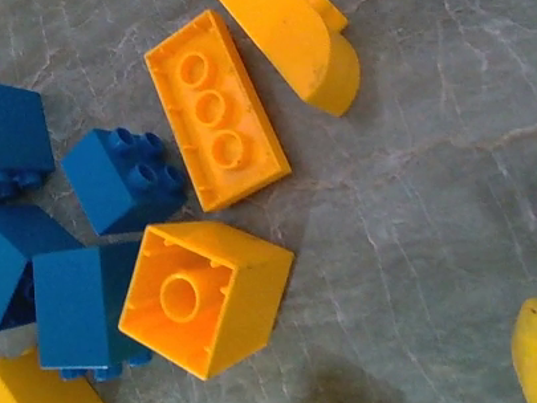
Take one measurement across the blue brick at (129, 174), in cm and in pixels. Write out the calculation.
Actual span ≈ 3.4 cm
Edge pixels: (80, 199), (163, 158)
Span in pixels = √((163 - 80)² + (199 - 158)²) = 93 px
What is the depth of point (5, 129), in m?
0.212
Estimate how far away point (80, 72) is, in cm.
22.7
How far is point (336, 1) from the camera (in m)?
0.176
